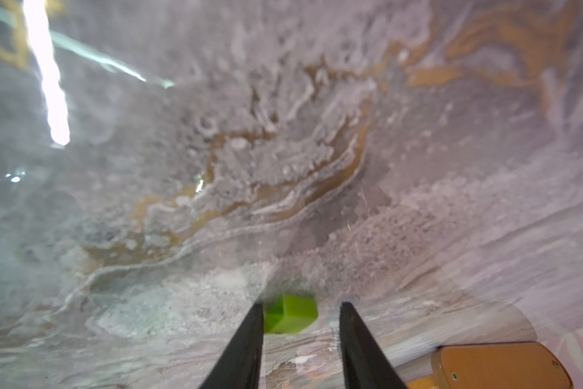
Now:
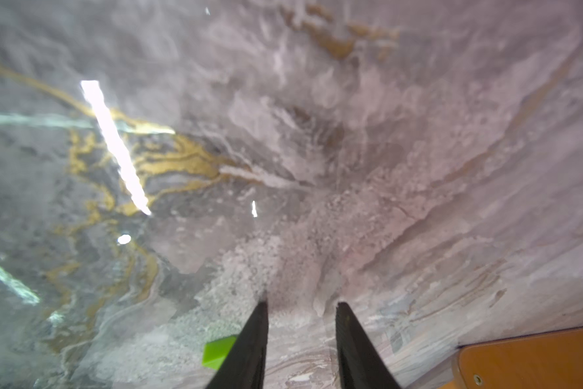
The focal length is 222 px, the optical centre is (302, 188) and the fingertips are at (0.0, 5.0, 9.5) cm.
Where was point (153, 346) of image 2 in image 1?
[214, 290]
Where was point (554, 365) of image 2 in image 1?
[501, 369]
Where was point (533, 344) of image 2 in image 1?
[488, 351]
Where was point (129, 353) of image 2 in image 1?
[175, 295]
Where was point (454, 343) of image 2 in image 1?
[435, 344]
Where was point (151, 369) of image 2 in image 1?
[174, 323]
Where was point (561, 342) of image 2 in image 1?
[504, 353]
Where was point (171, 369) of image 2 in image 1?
[196, 328]
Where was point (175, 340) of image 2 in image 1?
[246, 288]
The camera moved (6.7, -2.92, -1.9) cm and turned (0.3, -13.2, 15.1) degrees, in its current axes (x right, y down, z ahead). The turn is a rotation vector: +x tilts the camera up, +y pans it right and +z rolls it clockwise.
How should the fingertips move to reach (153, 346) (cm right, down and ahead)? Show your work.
Same point in image 1: (214, 290)
Lens distortion: small
Without the rotation = (214, 290) rotated by (-0.3, 13.2, -15.1) degrees = (296, 299)
Parallax in x = 296 - 153 = 143 px
Pixels from centre = 296 - 302 = -6 px
Depth = (focal length * move right - pixels from centre * move ahead) / parallax = (222 * 6.7 - (-6) * (-1.9)) / 143 = (1487.4 - 11.4) / 143 = 1476 / 143 = 10.3 cm
Right of the camera: about -6.9 cm
Down from the camera: about 6.9 cm
Offset = (right, down, depth) - fingertips = (-6.9, 6.9, 10.3) - (0.0, 5.0, 9.5) = (-6.9, 1.9, 0.8) cm
Between the fingers? no
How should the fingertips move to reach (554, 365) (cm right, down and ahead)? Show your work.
Same point in image 1: (501, 369)
Lens distortion: small
Without the rotation = (501, 369) rotated by (-0.3, 13.2, -15.1) degrees = (684, 346)
Parallax in x = 684 - 554 = 130 px
Pixels from centre = 684 - 302 = 382 px
Depth = (focal length * move right - pixels from centre * move ahead) / parallax = (222 * 6.7 - 382 * (-1.9)) / 130 = (1487.4 - (-725.8)) / 130 = 2213.2 / 130 = 17.0 cm
Right of the camera: about 19.4 cm
Down from the camera: about 12.7 cm
Offset = (right, down, depth) - fingertips = (19.4, 12.7, 17.0) - (0.0, 5.0, 9.5) = (19.4, 7.7, 7.5) cm
Between the fingers? no
